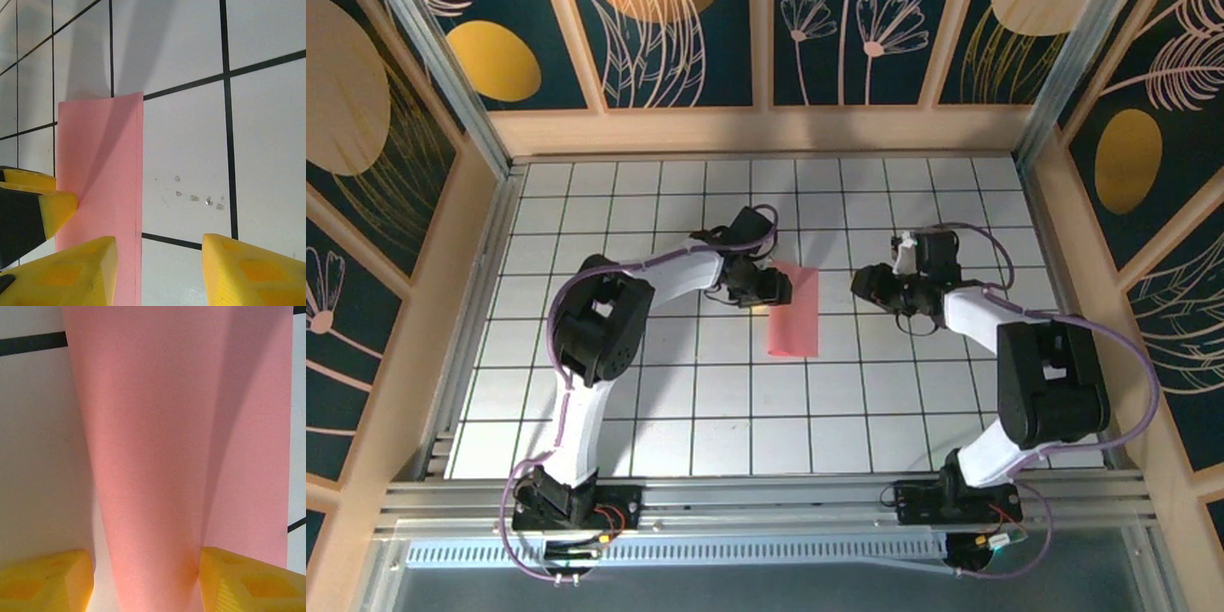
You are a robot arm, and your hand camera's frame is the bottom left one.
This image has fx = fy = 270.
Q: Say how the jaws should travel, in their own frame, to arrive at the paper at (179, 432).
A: 1.3 cm to the right, then 3.9 cm up, then 2.0 cm forward.
